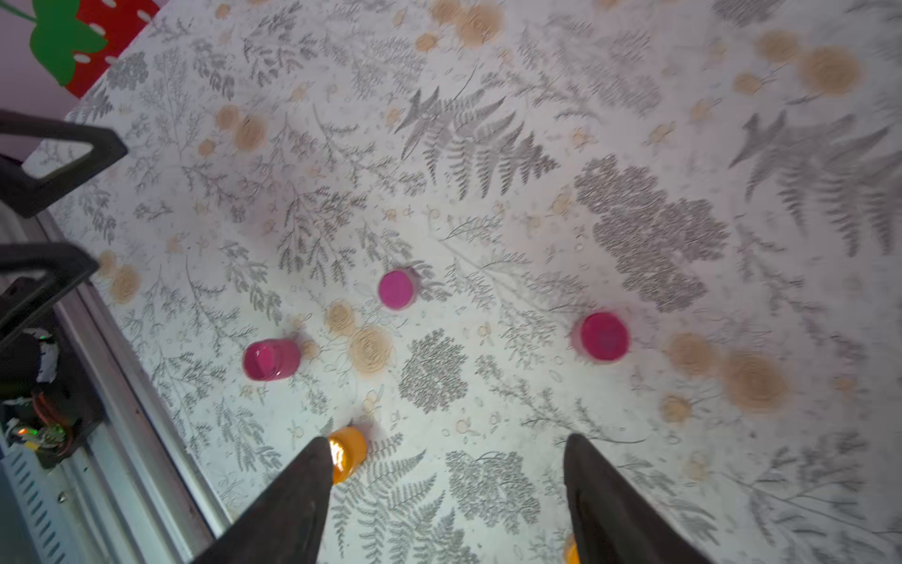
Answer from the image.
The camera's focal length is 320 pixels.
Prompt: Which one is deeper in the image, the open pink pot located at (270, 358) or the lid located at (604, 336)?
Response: open pink pot

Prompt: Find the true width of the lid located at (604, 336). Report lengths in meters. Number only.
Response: 0.033

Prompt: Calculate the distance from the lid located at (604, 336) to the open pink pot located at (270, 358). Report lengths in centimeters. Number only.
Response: 25.7

